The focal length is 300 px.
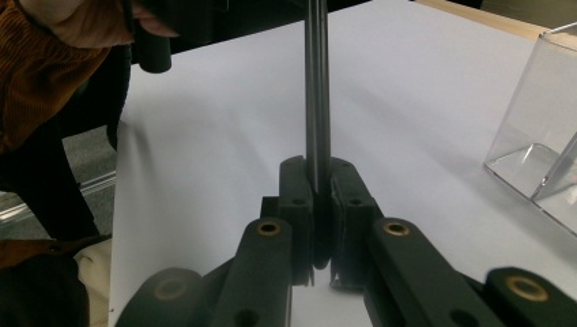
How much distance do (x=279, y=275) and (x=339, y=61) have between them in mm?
373

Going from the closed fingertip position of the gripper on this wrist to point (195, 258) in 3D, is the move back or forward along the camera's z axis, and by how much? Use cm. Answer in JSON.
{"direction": "forward", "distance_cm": 9.1}

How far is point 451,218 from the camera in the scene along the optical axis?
0.201m

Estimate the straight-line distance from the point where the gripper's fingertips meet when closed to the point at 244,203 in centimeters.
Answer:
13.1

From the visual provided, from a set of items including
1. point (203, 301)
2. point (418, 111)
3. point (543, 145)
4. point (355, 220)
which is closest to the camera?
point (203, 301)

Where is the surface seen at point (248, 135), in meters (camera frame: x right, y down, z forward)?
(-0.040, -0.027, 0.296)

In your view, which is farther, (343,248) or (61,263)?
(61,263)

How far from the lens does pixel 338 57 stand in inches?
15.62

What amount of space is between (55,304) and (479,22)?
0.649 metres

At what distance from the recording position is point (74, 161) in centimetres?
137.1

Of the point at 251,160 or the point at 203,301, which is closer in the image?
the point at 203,301

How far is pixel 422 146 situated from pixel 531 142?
0.079 m

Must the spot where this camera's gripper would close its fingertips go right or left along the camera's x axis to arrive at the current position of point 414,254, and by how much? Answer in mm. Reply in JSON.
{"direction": "right", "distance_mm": 17}

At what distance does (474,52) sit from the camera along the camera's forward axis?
0.360 m

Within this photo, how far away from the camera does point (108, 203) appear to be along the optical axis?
1157 millimetres

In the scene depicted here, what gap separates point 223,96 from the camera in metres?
0.361

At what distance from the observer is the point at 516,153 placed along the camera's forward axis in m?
0.198

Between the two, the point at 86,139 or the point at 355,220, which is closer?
the point at 355,220

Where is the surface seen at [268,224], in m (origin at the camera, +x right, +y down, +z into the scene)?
(-0.005, 0.015, 0.071)

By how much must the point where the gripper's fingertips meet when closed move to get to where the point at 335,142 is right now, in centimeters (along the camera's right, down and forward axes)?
(3.5, -2.5, 16.1)

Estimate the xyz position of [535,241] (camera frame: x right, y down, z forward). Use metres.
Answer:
(0.153, 0.049, 0.181)

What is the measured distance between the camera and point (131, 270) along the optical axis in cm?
20.2

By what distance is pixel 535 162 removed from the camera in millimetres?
187

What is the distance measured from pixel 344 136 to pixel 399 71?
0.137 metres

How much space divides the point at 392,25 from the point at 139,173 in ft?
1.353

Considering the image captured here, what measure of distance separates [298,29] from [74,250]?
1.521 feet

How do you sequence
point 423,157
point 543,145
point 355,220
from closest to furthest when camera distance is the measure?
point 355,220 < point 543,145 < point 423,157
